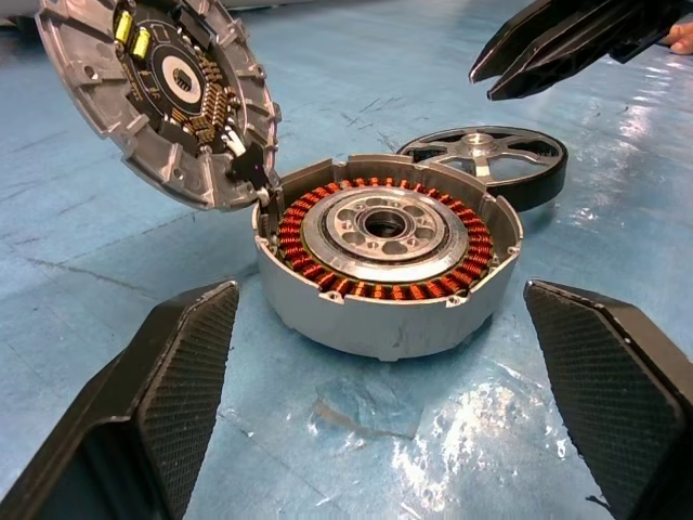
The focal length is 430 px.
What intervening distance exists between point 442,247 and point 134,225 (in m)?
0.136

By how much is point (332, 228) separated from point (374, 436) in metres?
0.070

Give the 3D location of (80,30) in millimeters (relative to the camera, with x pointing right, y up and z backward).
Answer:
(-67, 58, -105)

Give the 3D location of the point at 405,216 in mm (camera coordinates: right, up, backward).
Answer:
(21, 18, -160)

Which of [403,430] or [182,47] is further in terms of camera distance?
[182,47]

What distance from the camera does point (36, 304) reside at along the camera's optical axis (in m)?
0.152

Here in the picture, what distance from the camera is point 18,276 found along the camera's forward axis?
16.2cm

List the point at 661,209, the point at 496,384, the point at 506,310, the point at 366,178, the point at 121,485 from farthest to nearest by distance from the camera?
the point at 661,209 → the point at 366,178 → the point at 506,310 → the point at 496,384 → the point at 121,485

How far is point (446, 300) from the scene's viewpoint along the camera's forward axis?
119 mm

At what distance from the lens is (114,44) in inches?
4.46

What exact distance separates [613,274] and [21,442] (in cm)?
21.8

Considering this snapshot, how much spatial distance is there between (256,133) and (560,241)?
14.6 centimetres

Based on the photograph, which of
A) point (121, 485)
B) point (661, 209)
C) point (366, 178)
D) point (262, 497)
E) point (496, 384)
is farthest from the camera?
point (661, 209)

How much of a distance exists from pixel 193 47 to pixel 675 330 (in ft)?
0.670

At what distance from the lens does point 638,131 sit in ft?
1.072

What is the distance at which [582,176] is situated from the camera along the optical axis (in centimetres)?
25.8

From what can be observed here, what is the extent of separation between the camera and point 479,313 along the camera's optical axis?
133mm

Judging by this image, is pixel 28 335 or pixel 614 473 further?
pixel 28 335

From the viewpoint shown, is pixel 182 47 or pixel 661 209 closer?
pixel 182 47

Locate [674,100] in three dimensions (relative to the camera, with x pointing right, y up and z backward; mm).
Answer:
(304, 154, -396)

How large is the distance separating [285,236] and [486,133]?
14.4cm

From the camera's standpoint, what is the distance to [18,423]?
11.7cm

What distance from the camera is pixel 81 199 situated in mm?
207
